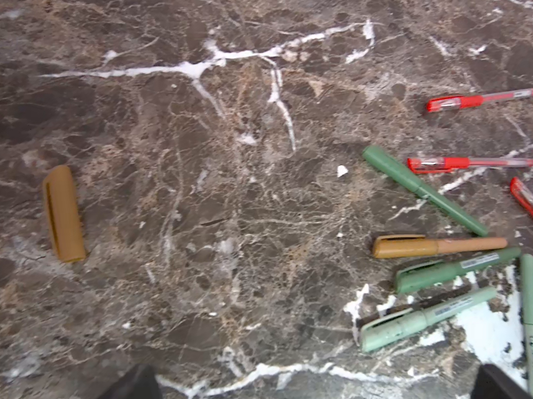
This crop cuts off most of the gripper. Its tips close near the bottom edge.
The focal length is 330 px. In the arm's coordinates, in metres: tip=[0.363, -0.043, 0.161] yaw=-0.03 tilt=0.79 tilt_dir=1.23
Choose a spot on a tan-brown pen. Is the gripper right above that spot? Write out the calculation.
Tan-brown pen: pixel (392, 245)
Spot straight below the gripper: (244, 330)
Offset right in the picture ≈ 0.115 m
Offset up in the picture ≈ 0.058 m
Picture right, in the arm's axes = (cos(yaw), sin(yaw)) = (cos(-0.03), sin(-0.03)) = (1.000, -0.030)
Picture up, in the arm's axes = (-sin(yaw), cos(yaw)) = (0.030, 1.000)
Move = offset right × picture right + offset up × picture up = 0.115 × (1.000, -0.030) + 0.058 × (0.030, 1.000) = (0.117, 0.055) m
Target = tip + move = (0.363, -0.043) + (0.117, 0.055) = (0.480, 0.012) m
Distance to move = √(0.117² + 0.055²) = 0.129 m
Lined up (within 0.02 m)? 0.129 ≥ 0.02, so no
